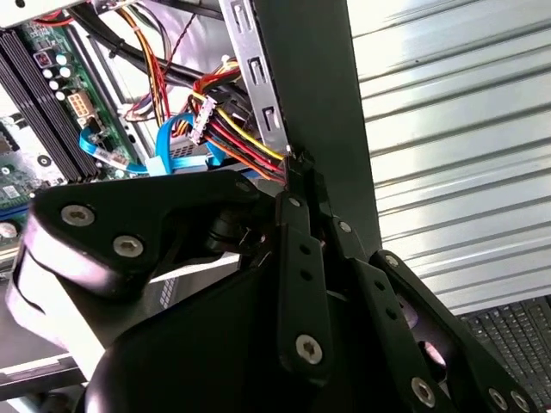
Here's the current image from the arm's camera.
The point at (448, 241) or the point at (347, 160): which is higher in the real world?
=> point at (347, 160)
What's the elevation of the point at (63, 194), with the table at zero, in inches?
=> 10.4
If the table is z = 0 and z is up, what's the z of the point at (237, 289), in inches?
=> 10.7
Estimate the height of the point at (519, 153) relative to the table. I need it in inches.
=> 0.0
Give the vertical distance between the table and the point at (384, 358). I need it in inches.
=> 11.3
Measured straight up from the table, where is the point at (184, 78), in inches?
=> 2.4
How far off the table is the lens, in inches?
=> 13.0
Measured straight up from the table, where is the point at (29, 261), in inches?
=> 10.8
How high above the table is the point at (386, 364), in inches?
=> 11.4
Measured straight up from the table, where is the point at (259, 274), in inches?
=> 10.4
